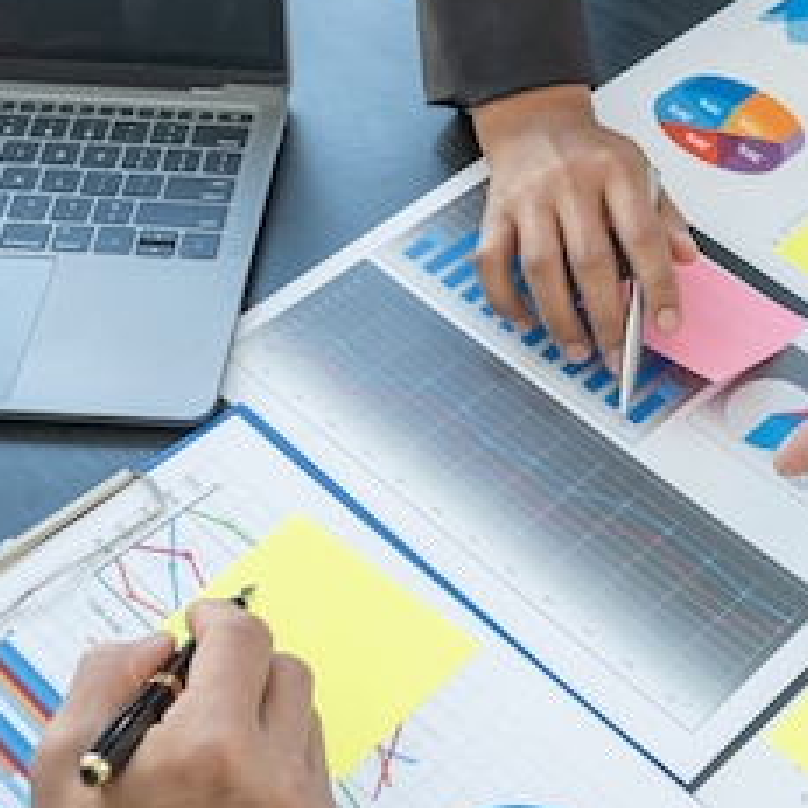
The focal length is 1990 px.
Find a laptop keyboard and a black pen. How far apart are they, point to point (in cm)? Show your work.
Laptop keyboard: pixel (33, 169), depth ≈ 79.2 cm
Black pen: pixel (141, 715), depth ≈ 60.9 cm
Gap in the image plane ≈ 21.9 cm
Depth gap = 79.2 − 60.9 = 18.3 cm
Distance = √(gap in the image plane² + depth gap²) = √(21.9² + 18.3²) = 28.5 cm
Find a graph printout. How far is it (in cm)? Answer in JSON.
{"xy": [589, 484], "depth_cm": 72.3}
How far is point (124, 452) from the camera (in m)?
0.731
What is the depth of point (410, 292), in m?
0.783
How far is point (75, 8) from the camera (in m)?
0.789
